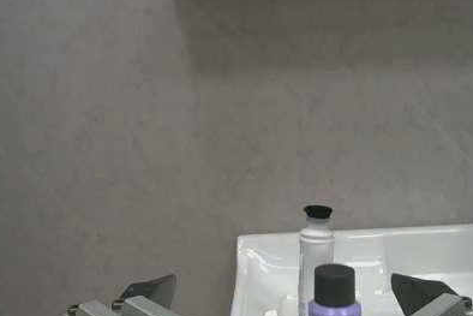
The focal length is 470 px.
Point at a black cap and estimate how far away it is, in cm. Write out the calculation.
Position in the image: (334, 278)
Edge pixels: (334, 263), (334, 306)
Size in the image = 306 - 263 = 43 px
Real size ≈ 3.7 cm
Distance = focal length * real size / size in the image = 470 * 3.7 / 43 = 40.4 cm
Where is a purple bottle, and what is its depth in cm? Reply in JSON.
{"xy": [334, 306], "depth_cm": 38.3}
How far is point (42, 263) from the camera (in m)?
0.716
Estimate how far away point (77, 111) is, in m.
0.684
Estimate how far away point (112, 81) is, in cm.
67.8
